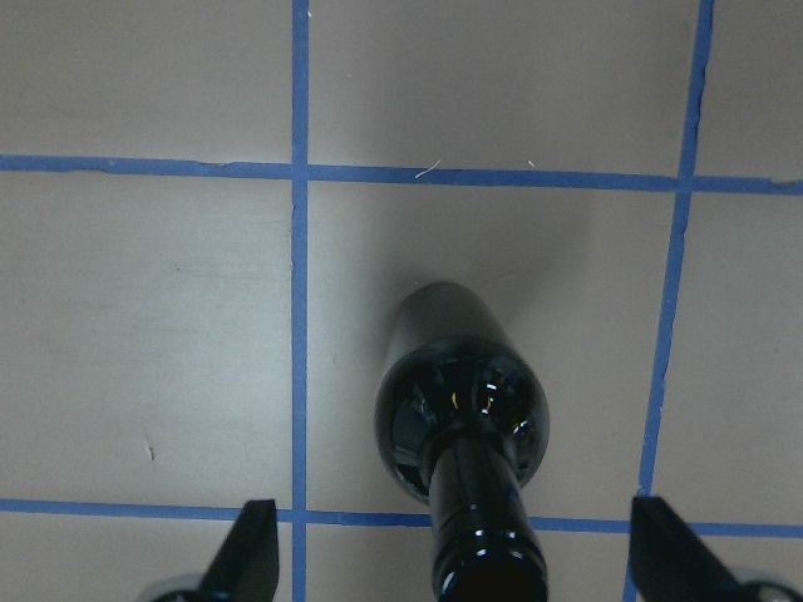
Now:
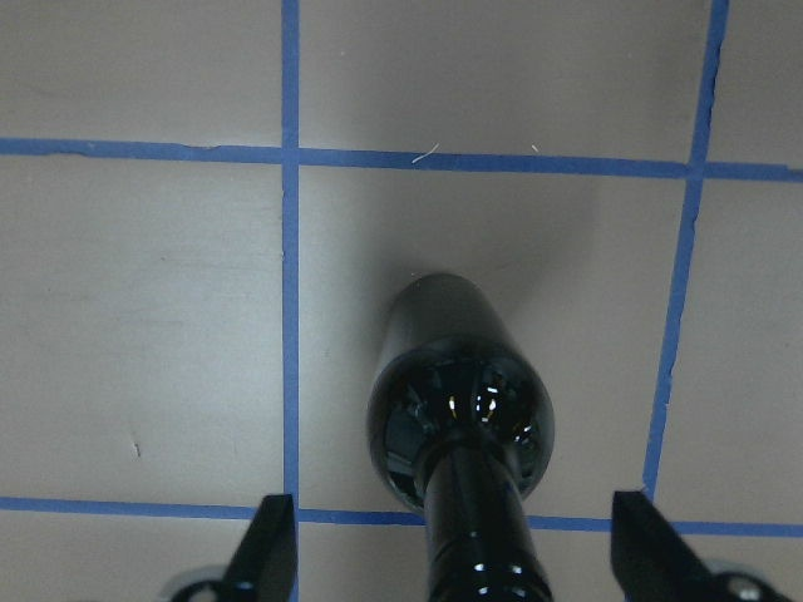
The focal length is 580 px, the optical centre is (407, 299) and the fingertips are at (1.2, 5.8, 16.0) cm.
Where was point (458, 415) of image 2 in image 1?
[460, 408]
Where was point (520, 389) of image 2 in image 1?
[517, 386]
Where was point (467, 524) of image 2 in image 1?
[467, 499]
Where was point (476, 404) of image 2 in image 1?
[476, 399]
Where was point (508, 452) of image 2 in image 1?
[506, 441]
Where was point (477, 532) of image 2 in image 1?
[477, 505]
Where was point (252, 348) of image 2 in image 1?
[262, 354]
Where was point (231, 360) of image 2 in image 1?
[242, 366]
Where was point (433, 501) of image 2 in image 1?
[437, 484]
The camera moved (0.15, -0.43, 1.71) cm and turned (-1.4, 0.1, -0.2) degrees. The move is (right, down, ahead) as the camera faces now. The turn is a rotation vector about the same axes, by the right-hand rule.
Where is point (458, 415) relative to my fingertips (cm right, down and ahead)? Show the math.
In image 1: (460, 408)
Lens distortion: small
Corrected for the turn = (460, 408) rotated by (1.4, -0.1, 0.2) degrees = (458, 394)
Shift in y = 394 - 415 = -21 px
Pixels from centre = 394 - 299 = 95 px
Depth = (focal length × move down - pixels from centre × move ahead) / shift = (580 × (-0.43) - 95 × 1.71) / (-21) = (-249.4 - 162.45) / (-21) = -411.85 / (-21) = 19.6 cm
Right of the camera = (x - centre x) × depth / focal length = (458 - 407) × 19.6 / 580 = 1.7 cm
Down from the camera = (y - centre y) × depth / focal length = (415 - 299) × 19.6 / 580 = 3.9 cm
Offset = (right, down, depth) - fingertips = (1.7, 3.9, 19.6) - (1.2, 5.8, 16.0) = (0.5, -1.9, 3.6) cm
If I closed now, would that point be between the fingertips? no
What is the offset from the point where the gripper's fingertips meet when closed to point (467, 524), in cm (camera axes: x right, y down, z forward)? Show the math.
In image 1: (467, 499)
Lens distortion: small
Corrected for the turn = (467, 499) rotated by (1.4, -0.1, 0.2) degrees = (465, 483)
Shift in y = 483 - 524 = -41 px
Pixels from centre = 483 - 299 = 184 px
Depth = (focal length × move down - pixels from centre × move ahead) / shift = (580 × (-0.43) - 184 × 1.71) / (-41) = (-249.4 - 314.64) / (-41) = -564.04 / (-41) = 13.8 cm
Right of the camera = (x - centre x) × depth / focal length = (467 - 407) × 13.8 / 580 = 1.4 cm
Down from the camera = (y - centre y) × depth / focal length = (524 - 299) × 13.8 / 580 = 5.4 cm
Offset = (right, down, depth) - fingertips = (1.4, 5.4, 13.8) - (1.2, 5.8, 16.0) = (0.2, -0.4, -2.2) cm
If I closed now, would that point be between the fingertips? yes
